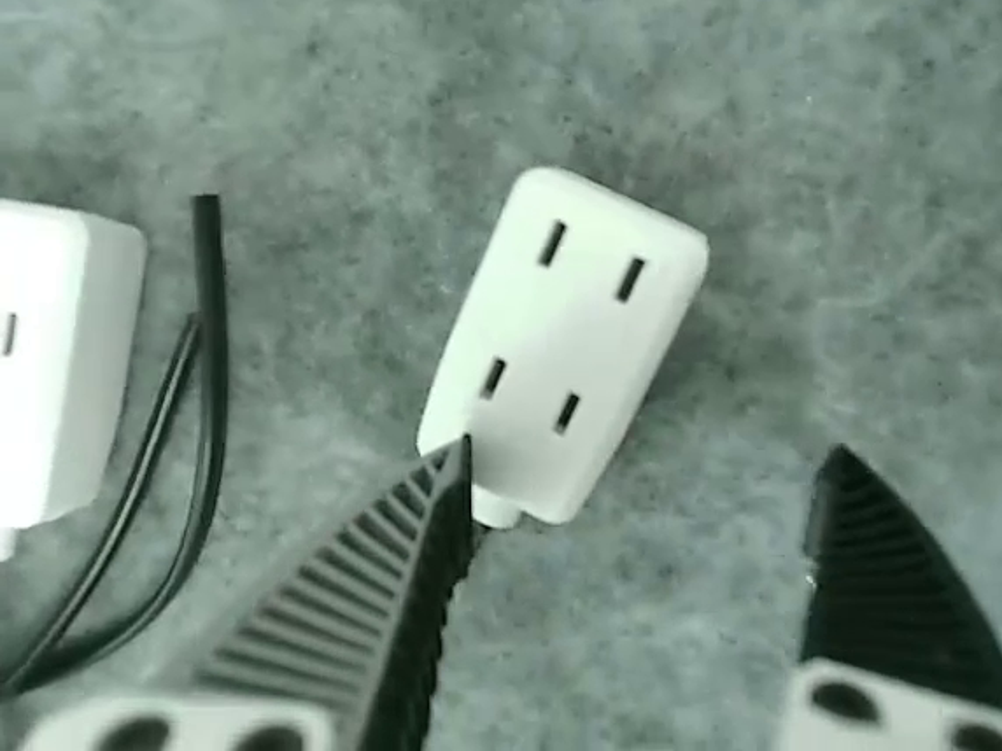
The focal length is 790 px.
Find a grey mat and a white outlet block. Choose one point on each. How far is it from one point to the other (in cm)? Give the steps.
Grey mat: at (913, 123), depth: about 12.9 cm
White outlet block: at (566, 340), depth: about 11.5 cm
Gap across the image: about 6.6 cm
Depth gap = 12.9 - 11.5 = 1.4 cm
Straight-line distance = sqrt(gap across the image^2 + depth gap^2) = sqrt(6.6^2 + 1.4^2) = 6.7 cm
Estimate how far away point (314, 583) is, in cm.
9.1
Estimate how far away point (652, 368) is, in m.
0.12
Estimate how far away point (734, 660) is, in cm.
13.8
